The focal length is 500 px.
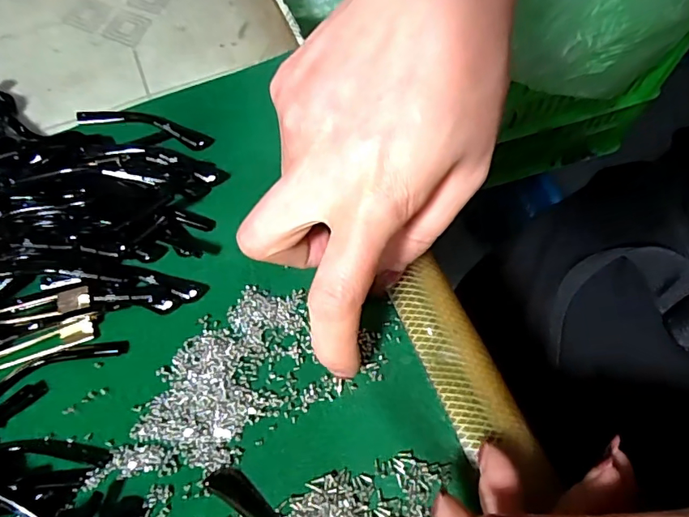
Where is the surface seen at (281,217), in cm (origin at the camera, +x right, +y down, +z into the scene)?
(-2.4, -1.5, 19.0)

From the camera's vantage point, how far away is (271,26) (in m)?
0.308

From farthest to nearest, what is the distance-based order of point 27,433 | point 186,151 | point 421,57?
1. point 186,151
2. point 27,433
3. point 421,57

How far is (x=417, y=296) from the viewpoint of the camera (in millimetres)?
223

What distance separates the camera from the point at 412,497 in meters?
0.188

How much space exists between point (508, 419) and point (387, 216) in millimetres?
100

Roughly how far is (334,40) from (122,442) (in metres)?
0.176

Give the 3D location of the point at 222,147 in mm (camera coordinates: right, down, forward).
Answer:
(-65, -59, 267)

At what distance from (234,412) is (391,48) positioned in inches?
5.92

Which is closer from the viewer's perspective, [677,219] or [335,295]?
[335,295]

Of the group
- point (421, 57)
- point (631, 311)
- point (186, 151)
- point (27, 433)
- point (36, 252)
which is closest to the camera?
point (421, 57)

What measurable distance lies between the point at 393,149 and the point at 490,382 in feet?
0.352

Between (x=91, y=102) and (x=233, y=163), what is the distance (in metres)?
0.094

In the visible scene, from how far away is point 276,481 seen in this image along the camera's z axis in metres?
0.192

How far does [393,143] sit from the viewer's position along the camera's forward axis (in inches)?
6.65

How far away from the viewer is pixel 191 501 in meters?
0.190

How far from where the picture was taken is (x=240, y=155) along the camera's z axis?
26.4 centimetres

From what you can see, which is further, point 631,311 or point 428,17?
point 631,311

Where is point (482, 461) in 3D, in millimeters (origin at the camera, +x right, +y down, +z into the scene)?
(51, 74, 179)

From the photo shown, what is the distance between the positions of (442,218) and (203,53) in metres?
0.188

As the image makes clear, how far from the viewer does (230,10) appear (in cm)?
31.2

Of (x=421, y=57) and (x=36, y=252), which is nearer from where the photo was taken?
(x=421, y=57)

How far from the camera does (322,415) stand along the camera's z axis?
0.203m
